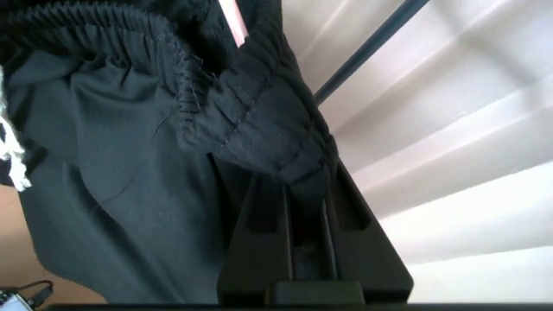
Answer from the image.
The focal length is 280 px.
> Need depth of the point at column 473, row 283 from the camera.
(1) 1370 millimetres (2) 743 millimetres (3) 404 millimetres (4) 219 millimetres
(2)
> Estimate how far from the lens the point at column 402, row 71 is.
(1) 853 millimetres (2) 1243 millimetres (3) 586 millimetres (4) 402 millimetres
(3)
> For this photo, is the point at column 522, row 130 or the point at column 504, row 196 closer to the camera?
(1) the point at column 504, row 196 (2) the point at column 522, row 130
(2)
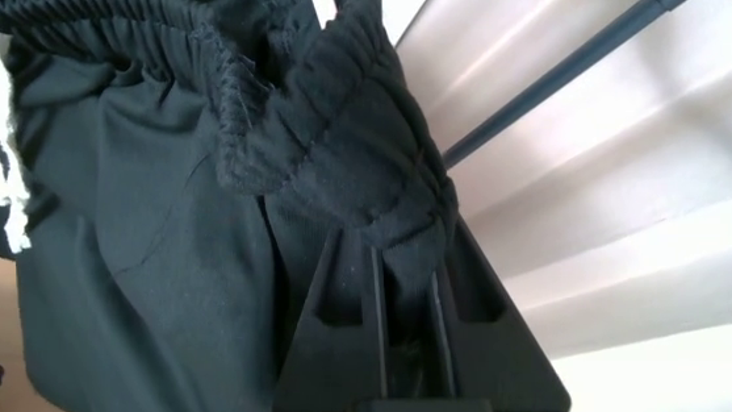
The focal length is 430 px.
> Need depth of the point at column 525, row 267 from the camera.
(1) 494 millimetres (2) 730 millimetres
(2)
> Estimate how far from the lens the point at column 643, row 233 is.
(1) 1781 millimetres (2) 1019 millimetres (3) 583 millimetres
(3)
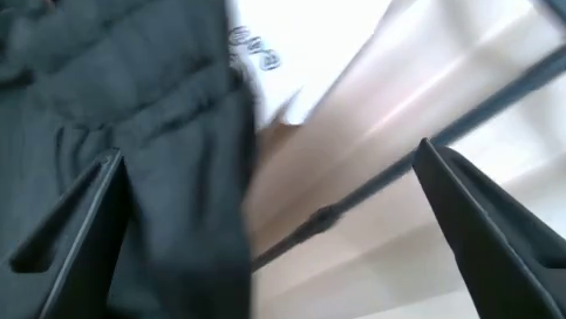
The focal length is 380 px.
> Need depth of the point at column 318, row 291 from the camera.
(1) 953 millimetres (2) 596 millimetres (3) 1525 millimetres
(1)
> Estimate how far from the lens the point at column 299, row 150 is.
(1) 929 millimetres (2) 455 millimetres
(1)
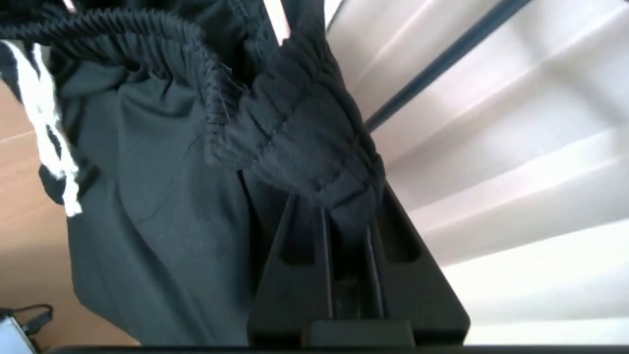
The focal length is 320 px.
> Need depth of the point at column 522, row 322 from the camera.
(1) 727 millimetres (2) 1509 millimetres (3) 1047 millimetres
(1)
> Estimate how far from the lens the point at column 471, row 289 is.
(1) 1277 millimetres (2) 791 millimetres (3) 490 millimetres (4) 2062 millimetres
(2)
